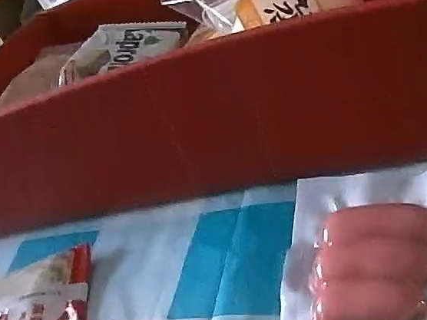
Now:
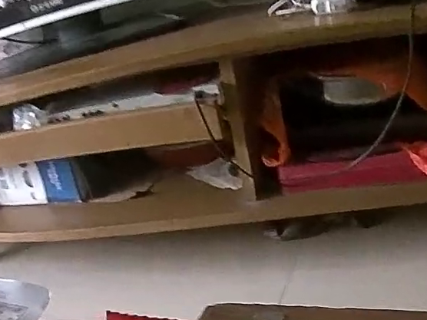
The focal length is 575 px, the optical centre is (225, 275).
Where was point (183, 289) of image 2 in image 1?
hidden
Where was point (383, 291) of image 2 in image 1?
hidden
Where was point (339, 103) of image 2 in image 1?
out of view
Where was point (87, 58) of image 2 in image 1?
out of view
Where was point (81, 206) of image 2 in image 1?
out of view
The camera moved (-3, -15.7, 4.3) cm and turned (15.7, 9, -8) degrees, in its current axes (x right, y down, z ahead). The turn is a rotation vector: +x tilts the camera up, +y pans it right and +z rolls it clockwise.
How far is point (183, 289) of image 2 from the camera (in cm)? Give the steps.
Same point in image 1: hidden, so can't triangulate
Depth ~ 94.8 cm
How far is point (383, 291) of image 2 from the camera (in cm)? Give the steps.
Same point in image 1: hidden, so can't triangulate
Depth ~ 82.8 cm
